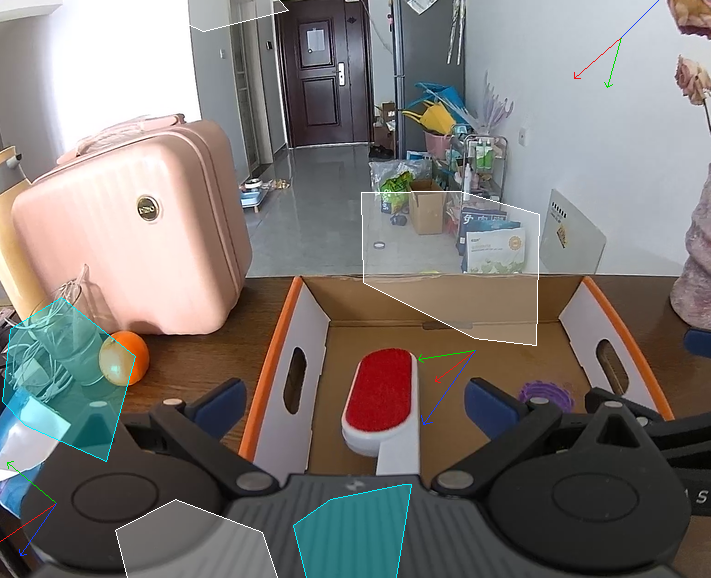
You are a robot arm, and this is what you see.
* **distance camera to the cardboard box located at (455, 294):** 0.353 m
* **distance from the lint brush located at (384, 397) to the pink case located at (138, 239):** 0.273 m
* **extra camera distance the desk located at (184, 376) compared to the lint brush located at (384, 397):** 0.091 m
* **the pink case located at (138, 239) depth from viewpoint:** 0.290 m
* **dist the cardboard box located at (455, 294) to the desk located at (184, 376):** 0.306 m
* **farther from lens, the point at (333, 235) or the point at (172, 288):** the point at (333, 235)
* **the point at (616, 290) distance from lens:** 0.408 m
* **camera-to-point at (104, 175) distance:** 0.246 m
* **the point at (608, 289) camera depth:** 0.412 m
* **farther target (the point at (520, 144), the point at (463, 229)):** the point at (463, 229)
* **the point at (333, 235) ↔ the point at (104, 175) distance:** 2.004 m
